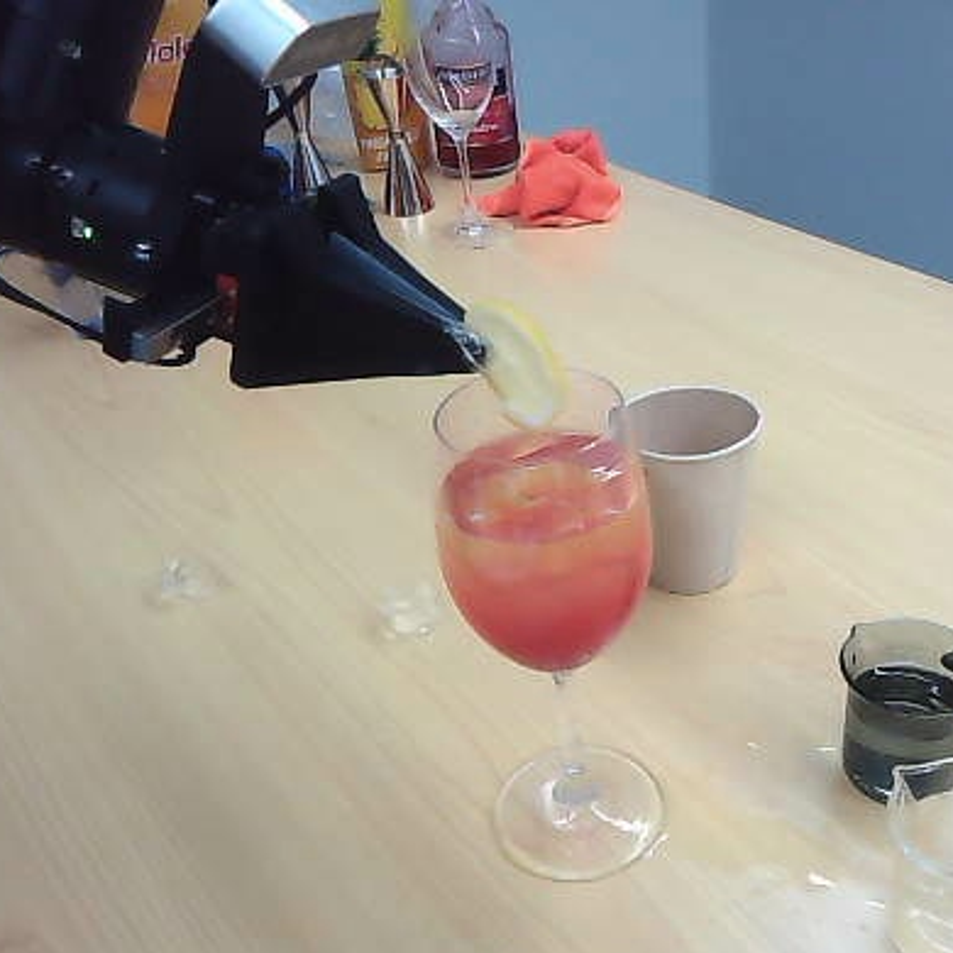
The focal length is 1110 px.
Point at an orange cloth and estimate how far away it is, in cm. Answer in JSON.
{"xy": [560, 189], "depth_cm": 104.7}
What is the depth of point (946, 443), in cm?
71.0
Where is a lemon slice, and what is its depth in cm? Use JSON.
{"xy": [524, 367], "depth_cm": 38.3}
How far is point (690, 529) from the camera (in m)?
0.57
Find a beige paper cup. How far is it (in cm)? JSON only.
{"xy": [697, 433], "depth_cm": 60.6}
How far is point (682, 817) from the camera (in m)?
0.49
